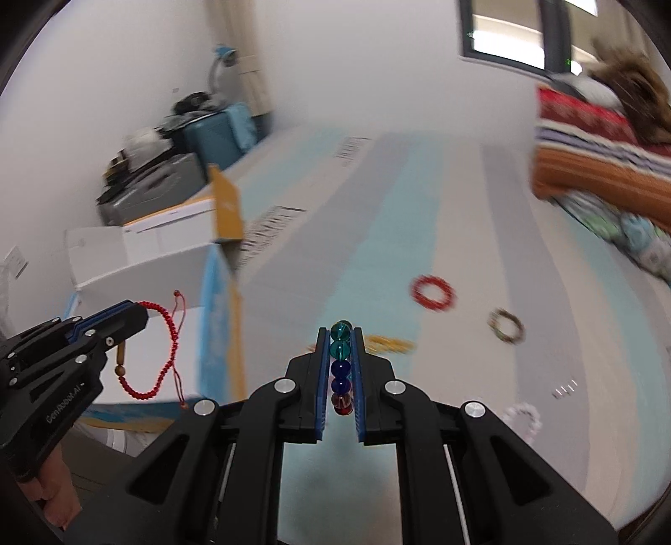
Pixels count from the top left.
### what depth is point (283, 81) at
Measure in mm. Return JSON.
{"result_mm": 1032}

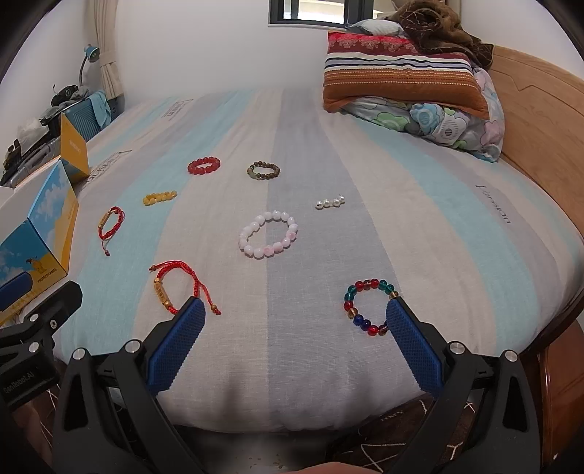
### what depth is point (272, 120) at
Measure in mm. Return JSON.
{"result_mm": 698}

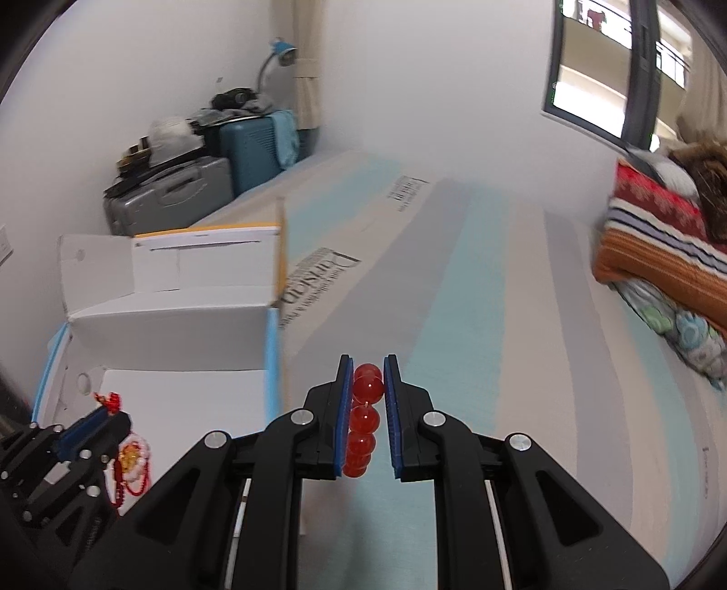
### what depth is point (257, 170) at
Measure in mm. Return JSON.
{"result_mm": 952}

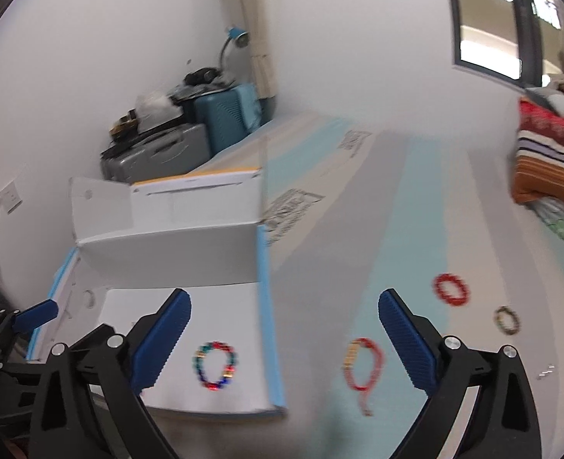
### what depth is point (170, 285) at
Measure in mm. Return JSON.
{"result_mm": 372}

